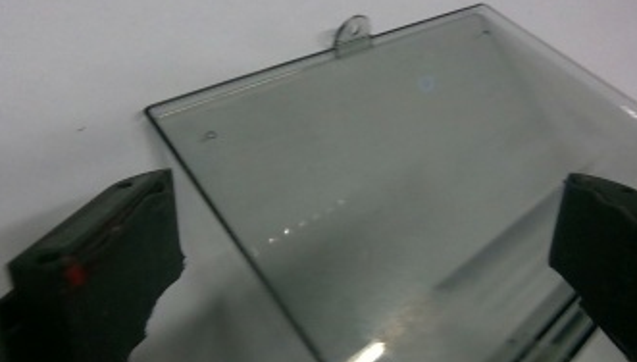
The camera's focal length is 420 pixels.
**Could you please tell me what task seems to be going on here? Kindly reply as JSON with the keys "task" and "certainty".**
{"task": "the gripper appears to be approaching or positioned around a clear plastic item, possibly to pick it up", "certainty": "moderate"}

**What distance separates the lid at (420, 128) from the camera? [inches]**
7.0 inches

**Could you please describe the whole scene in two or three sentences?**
A transparent, greyish plastic item with straight edges and a small looped tab lies on a pale surface. Two dark gripper fingers reach in from the left and right sides of the view. The image is slightly blurry, with bright reflections on the plastic near the bottom.

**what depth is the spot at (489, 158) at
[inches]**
7.3 inches

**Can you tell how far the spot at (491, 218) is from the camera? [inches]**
6.7 inches

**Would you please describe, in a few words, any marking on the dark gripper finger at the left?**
A small red mark

